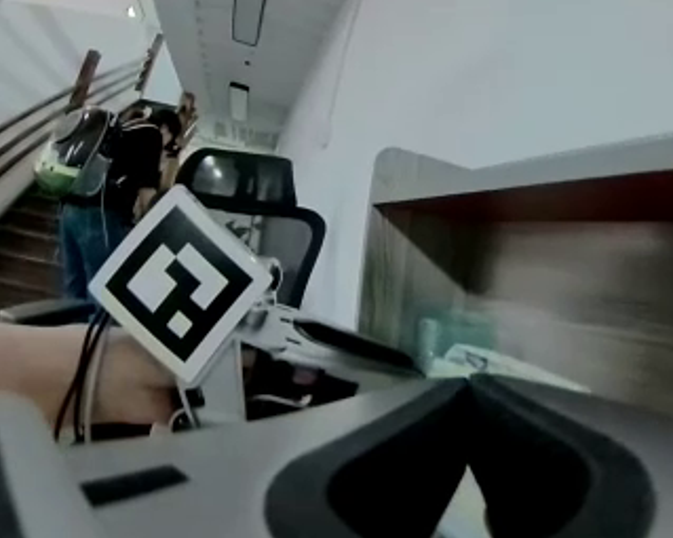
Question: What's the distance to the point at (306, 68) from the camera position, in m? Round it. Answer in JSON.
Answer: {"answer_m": 2.9}

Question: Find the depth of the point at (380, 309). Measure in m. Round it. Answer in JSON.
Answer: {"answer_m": 0.3}

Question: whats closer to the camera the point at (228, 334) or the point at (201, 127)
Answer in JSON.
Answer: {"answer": "point at (228, 334)"}

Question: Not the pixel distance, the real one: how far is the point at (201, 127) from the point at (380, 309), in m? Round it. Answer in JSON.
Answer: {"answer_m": 5.4}

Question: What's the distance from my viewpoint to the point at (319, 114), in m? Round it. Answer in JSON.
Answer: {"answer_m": 1.6}

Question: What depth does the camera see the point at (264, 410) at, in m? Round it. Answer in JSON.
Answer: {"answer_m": 0.2}

